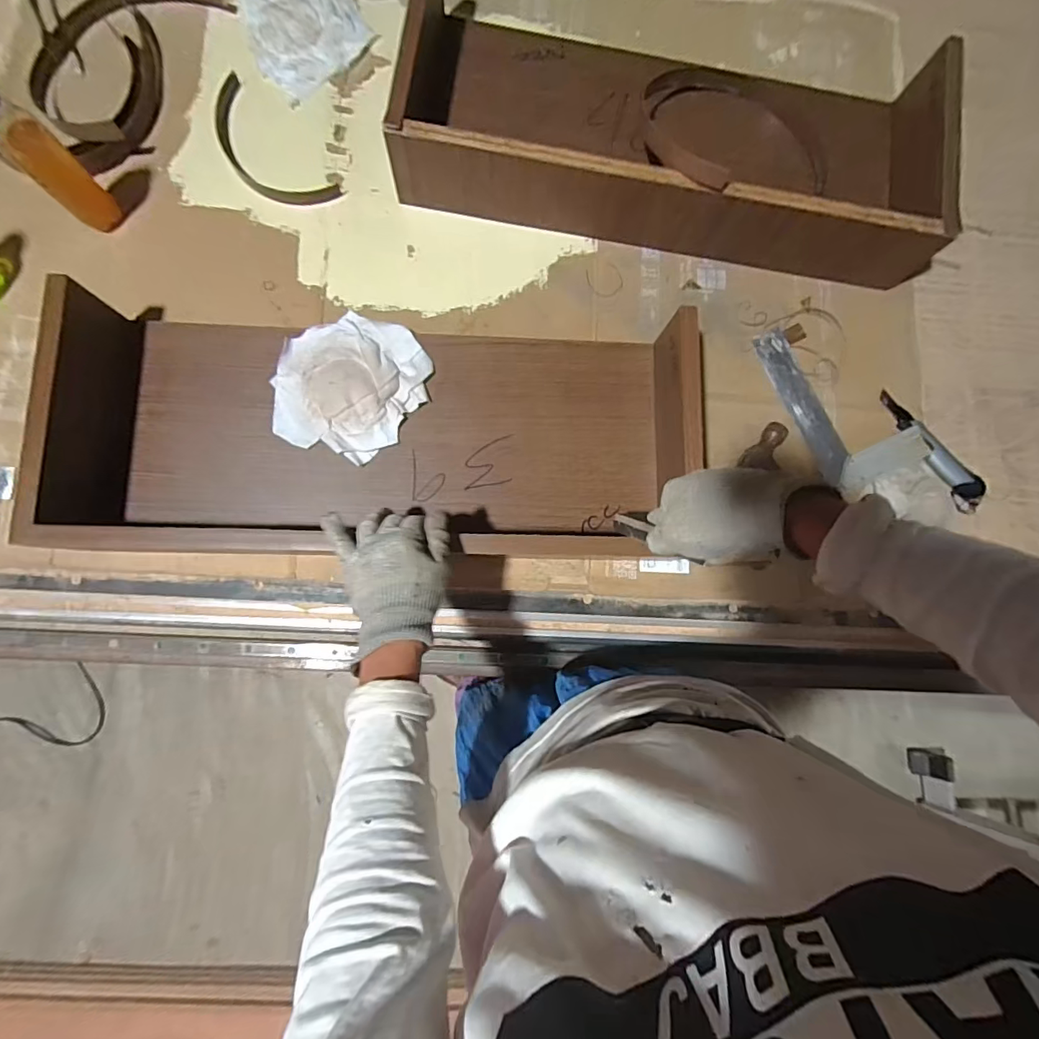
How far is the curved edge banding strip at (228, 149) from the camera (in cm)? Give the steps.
Opposite edges: (224, 79), (339, 198)
Physical size ≈ 22.4 cm
Size in the image = √((339 − 224)² + (198 − 79)²) = 165 px
Focal length ≈ 490 px
Distance = focal length × physical size ÷ size in the image = 490 × 22.4 ÷ 165 = 66.5 cm
